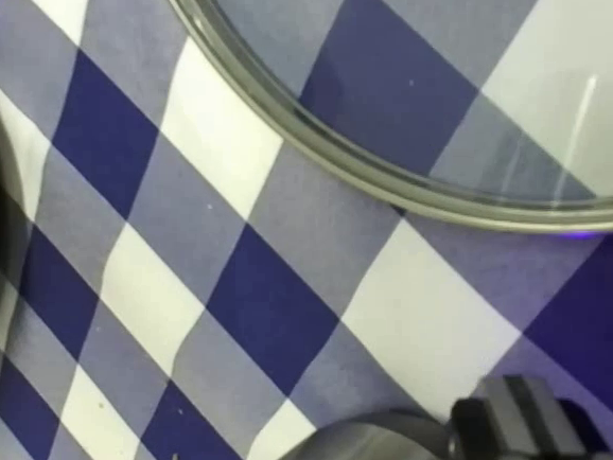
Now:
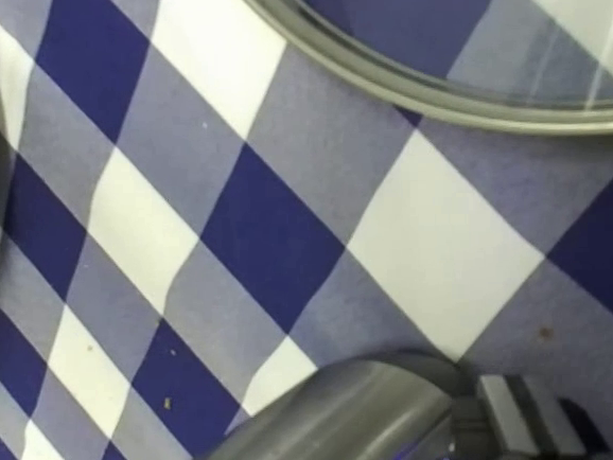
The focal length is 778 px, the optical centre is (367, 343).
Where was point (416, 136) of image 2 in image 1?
[403, 224]
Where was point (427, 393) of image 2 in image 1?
[417, 456]
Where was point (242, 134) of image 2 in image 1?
[244, 215]
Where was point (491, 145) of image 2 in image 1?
[470, 235]
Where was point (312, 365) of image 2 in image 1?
[311, 426]
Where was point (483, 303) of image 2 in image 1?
[466, 374]
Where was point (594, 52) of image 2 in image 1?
[558, 158]
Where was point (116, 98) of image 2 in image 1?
[127, 178]
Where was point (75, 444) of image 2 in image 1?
out of view
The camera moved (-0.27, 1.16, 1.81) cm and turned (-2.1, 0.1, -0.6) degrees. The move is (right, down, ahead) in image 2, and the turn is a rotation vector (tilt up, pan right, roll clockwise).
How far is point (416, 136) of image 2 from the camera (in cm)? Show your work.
Match in image 1: (403, 224)
Lens distortion: small
Corrected for the turn = (403, 224) rotated by (2.1, -0.1, 0.6) degrees = (403, 195)
Disparity in y = 195 - 136 = 59 px
Pixels from centre = 195 - 343 = -148 px
Depth = (focal length * move down - pixels from centre * move ahead) / disparity = (778 * 1.16 - (-148) * 1.81) / 59 = (902.48 - (-267.88)) / 59 = 1170.36 / 59 = 19.8 cm
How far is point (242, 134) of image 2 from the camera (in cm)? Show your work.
Match in image 1: (244, 215)
Lens distortion: small
Corrected for the turn = (244, 215) rotated by (2.1, -0.1, 0.6) degrees = (243, 184)
Disparity in y = 184 - 134 = 50 px
Pixels from centre = 184 - 343 = -159 px
Depth = (focal length * move down - pixels from centre * move ahead) / disparity = (778 * 1.16 - (-159) * 1.81) / 50 = (902.48 - (-287.79)) / 50 = 1190.27 / 50 = 23.8 cm
